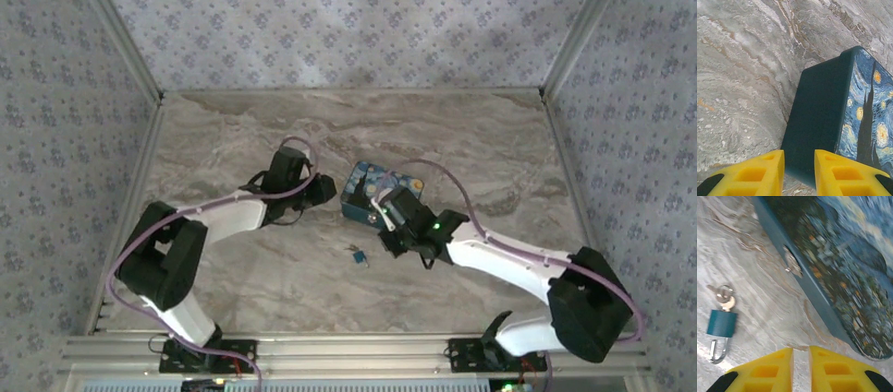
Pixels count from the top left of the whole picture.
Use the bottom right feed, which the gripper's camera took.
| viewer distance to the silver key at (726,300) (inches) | 7 |
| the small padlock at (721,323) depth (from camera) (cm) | 16 |
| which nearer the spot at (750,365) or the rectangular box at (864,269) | spot at (750,365) |
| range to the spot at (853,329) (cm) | 10 |
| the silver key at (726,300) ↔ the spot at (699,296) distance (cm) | 3 |
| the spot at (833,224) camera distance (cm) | 10 |
